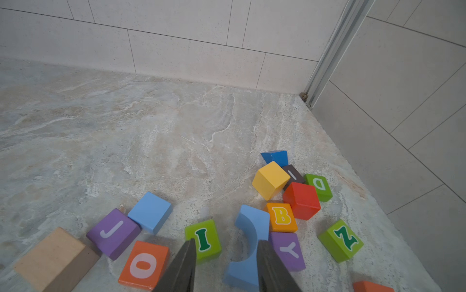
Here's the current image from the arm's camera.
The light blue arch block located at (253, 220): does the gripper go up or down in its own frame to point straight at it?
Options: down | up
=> down
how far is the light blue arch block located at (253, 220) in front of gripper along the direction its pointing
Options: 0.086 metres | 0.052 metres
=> 0.052 metres
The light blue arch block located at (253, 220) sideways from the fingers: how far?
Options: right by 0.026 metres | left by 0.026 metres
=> right by 0.026 metres
